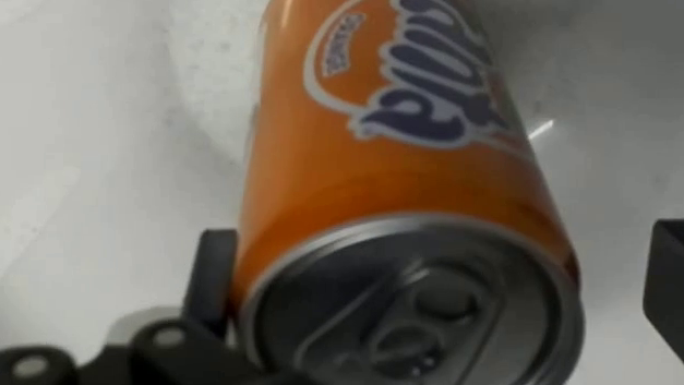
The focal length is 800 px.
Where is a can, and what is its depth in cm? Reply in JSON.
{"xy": [404, 278], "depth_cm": 12.6}
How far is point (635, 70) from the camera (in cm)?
21.5
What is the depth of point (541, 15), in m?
0.206
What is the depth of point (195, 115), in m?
0.223
